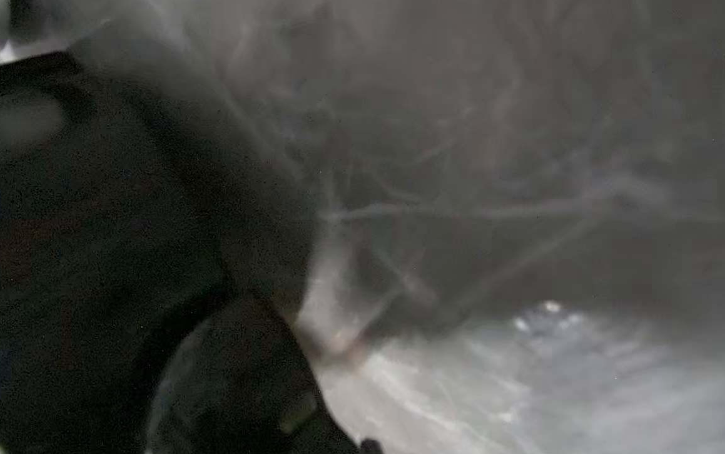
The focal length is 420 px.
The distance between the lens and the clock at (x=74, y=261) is 3 in.
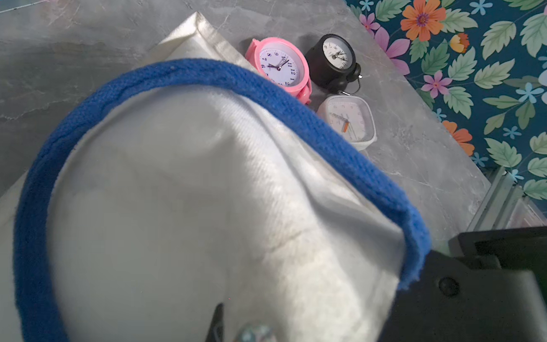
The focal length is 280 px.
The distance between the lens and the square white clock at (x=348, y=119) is 20 in.
